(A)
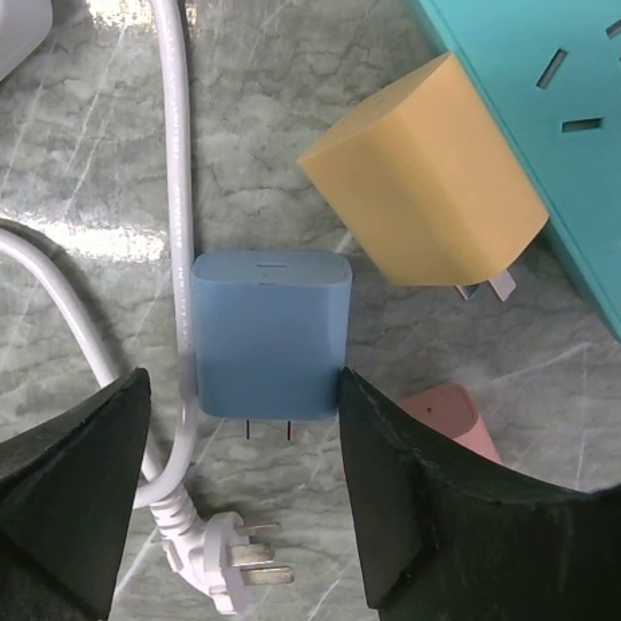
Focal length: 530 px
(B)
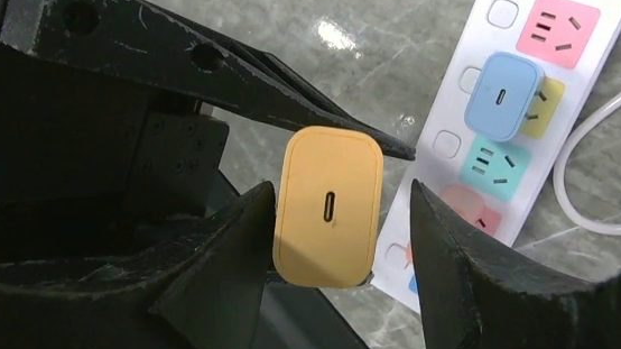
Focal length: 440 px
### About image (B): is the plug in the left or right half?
right

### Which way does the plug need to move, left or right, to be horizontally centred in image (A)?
right

